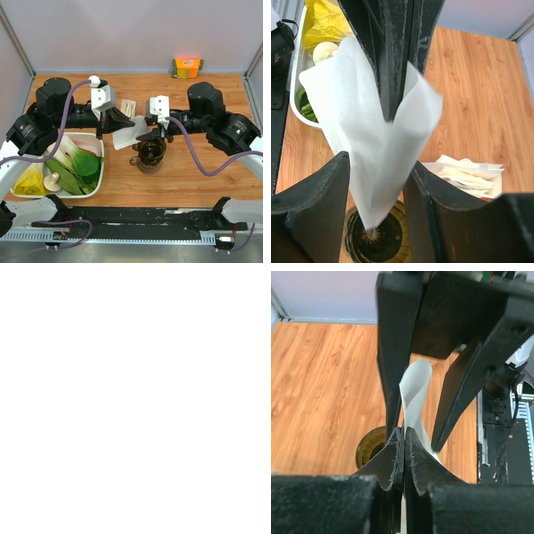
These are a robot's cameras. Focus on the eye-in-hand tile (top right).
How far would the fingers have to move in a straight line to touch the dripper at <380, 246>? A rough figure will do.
Around 11 inches to the dripper at <380, 246>.

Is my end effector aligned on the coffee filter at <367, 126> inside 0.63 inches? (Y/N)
N.

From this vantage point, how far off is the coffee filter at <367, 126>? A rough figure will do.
About 5 inches from the camera.

